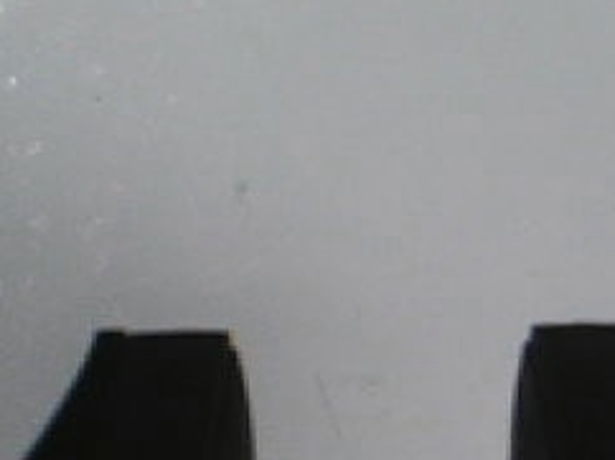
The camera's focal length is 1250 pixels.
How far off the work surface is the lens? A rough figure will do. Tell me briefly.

The camera is 13 in above the work surface.

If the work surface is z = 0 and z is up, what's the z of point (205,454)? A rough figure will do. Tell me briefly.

Relative to the work surface, the height of point (205,454) is 9 in.

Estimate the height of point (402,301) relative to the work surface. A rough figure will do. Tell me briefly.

Measured up from the work surface, point (402,301) is at 0 in.

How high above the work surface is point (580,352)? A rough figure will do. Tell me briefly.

Measured up from the work surface, point (580,352) is at 9 in.

